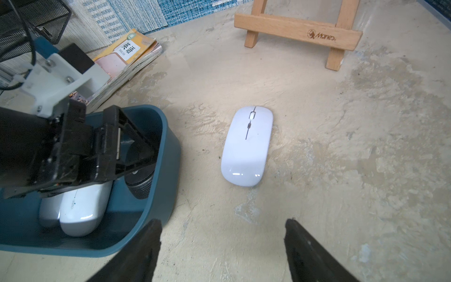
[INFO] the white mouse at pixel column 245, row 153 approach depth from the fingertips (inches): 4.3
[INFO] lateral correction for the white mouse at pixel column 245, row 153: right
